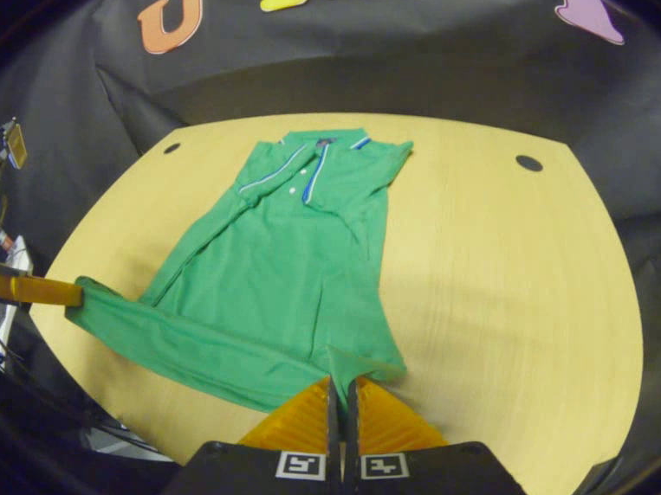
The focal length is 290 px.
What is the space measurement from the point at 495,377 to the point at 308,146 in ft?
1.529

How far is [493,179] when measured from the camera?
37.2 cm

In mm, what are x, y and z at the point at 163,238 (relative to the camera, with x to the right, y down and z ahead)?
(-269, -20, 389)

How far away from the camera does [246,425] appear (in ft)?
0.663

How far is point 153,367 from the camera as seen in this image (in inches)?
9.14

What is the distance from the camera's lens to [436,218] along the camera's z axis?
13.23 inches

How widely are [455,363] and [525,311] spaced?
10.4cm

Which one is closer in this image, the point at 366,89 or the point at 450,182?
the point at 450,182

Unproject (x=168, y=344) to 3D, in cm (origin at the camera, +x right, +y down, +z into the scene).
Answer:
(-18.0, 11.7, 24.9)

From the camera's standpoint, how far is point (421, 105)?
501 mm

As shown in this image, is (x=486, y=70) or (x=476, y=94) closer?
(x=486, y=70)

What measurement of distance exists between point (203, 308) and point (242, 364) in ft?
0.313

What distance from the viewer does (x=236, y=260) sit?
0.331 m

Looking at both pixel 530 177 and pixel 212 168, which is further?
pixel 212 168

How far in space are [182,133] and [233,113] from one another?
193 millimetres

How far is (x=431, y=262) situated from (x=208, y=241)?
0.939ft

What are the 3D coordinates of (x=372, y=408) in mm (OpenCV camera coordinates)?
(17, 80, 101)

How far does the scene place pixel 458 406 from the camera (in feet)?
0.621

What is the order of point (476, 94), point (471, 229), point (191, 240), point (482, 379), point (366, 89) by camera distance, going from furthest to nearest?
point (366, 89) > point (476, 94) > point (191, 240) > point (471, 229) > point (482, 379)

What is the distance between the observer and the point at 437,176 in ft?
1.281

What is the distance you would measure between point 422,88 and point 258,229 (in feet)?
1.485

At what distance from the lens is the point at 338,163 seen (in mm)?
433

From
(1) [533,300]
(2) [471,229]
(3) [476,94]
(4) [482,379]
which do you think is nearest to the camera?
(4) [482,379]
